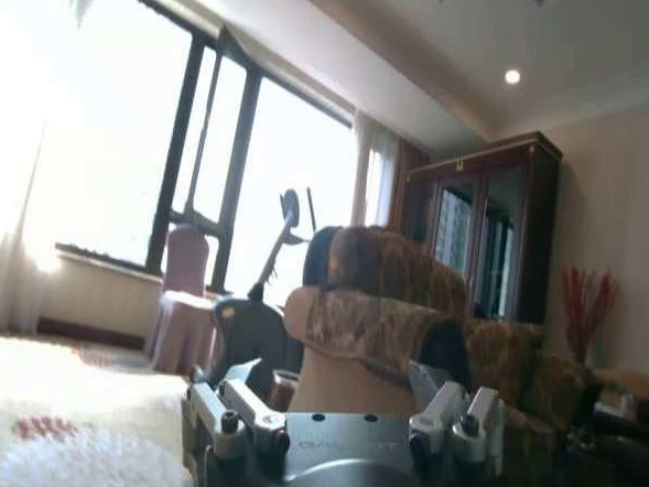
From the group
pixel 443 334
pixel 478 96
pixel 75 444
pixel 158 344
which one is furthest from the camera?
pixel 478 96

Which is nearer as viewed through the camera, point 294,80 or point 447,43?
point 447,43

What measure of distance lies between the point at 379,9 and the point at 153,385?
2663 mm

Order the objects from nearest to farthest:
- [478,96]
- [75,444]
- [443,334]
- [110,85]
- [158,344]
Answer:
[443,334], [75,444], [158,344], [110,85], [478,96]

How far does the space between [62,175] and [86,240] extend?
1.400 ft

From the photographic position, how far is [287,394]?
1.960 meters

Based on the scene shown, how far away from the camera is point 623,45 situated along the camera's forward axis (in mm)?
2599

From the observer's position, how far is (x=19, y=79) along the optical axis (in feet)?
8.399

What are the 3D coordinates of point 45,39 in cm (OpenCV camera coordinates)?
(-208.4, -114.4, 265.0)

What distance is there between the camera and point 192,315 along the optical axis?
8.780 ft

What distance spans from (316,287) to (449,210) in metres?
2.536

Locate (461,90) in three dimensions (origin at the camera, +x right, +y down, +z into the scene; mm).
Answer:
(1323, -1110, 3520)

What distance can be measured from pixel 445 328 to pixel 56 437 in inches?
57.61

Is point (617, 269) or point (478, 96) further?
point (478, 96)

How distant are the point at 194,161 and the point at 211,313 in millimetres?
1161

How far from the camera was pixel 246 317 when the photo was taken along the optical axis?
260.2 cm

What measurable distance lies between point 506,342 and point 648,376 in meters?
1.439

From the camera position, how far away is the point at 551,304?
3.073 meters

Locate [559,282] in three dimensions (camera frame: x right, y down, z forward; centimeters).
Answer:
(199.6, 25.1, 306.2)

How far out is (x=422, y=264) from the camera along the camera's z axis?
192.9 cm

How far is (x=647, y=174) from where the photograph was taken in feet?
8.944

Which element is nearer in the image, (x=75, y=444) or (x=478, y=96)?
(x=75, y=444)

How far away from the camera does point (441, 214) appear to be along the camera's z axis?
3.888 metres
